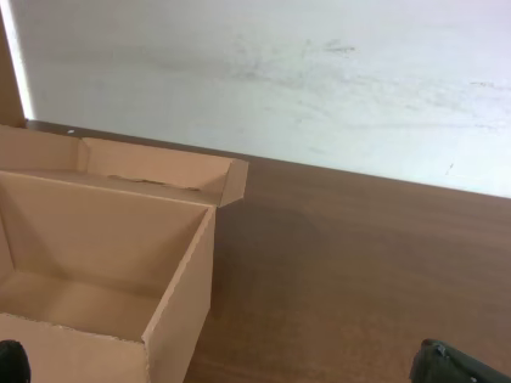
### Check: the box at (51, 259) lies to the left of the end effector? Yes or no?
yes

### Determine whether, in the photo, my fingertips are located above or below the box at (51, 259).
The fingertips appear below the box at (51, 259) in the photo.

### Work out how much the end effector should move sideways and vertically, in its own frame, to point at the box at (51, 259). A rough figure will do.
It's 0.16 metres left and 0.11 metres down.

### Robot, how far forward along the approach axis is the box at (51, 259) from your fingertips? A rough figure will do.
About 0.23 metres along the axis.

